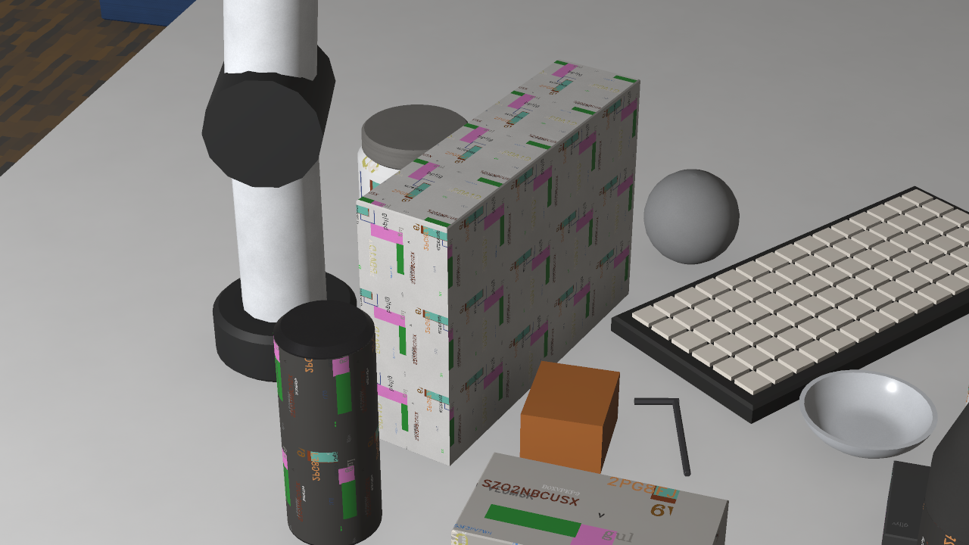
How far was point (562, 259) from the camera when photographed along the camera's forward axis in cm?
103.9

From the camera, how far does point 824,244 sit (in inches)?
46.25

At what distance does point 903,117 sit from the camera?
138.6 centimetres

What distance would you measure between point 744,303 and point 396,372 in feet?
0.869

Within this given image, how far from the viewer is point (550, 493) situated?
0.841m

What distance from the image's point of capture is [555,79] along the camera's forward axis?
1.065 m

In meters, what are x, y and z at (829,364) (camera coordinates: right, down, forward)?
(0.217, 0.058, 1.053)

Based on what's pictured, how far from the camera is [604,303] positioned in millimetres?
1116

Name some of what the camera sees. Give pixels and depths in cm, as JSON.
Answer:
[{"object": "keyboard", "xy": [811, 304], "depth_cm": 110.7}, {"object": "hex key", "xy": [677, 423], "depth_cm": 101.6}]

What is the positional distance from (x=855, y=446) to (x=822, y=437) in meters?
0.021

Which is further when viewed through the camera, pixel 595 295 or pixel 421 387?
pixel 595 295

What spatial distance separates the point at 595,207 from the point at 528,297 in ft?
0.280

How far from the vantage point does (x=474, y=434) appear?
3.284 ft

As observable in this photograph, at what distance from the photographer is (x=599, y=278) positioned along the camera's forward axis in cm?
109.8

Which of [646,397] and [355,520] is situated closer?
[355,520]

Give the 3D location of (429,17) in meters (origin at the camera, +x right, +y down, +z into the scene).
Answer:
(-0.051, -0.238, 1.565)

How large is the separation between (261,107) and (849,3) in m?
0.809

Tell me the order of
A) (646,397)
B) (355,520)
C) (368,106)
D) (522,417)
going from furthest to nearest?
(368,106) > (646,397) > (522,417) > (355,520)
